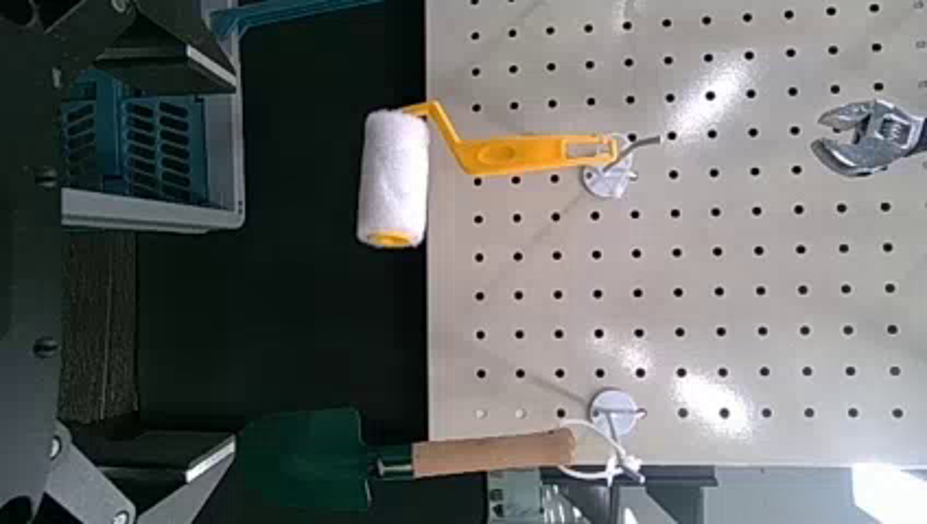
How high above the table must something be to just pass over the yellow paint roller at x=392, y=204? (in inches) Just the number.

4.3

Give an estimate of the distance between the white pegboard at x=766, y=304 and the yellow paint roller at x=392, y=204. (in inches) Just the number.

10.7

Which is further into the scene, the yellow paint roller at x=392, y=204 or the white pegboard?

white pegboard

